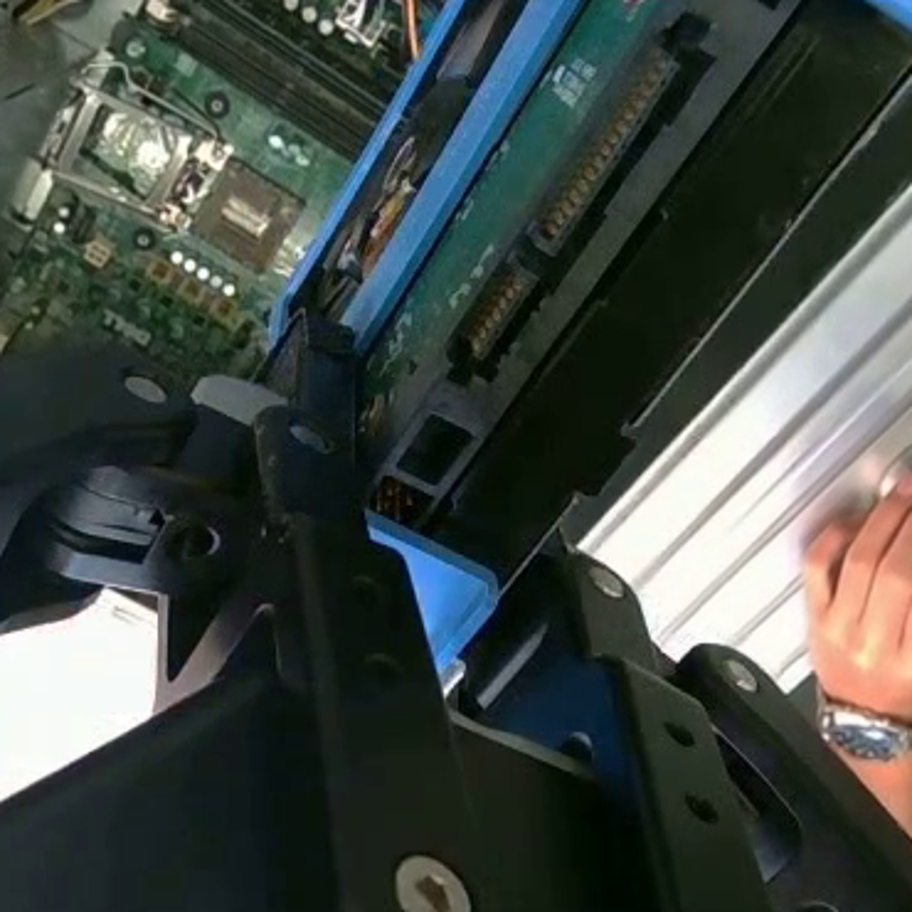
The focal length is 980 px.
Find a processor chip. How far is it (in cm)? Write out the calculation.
Pixel: (250, 215)
Edge pixels: (210, 194), (283, 239)
Size in the image = √((283 - 210)² + (239 - 194)²) = 86 px
Physical size ≈ 4.1 cm
Depth = focal length · physical size / size in the image = 980 · 4.1 / 86 = 46.7 cm
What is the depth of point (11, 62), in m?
0.371
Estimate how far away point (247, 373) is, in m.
0.512
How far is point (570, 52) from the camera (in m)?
0.123
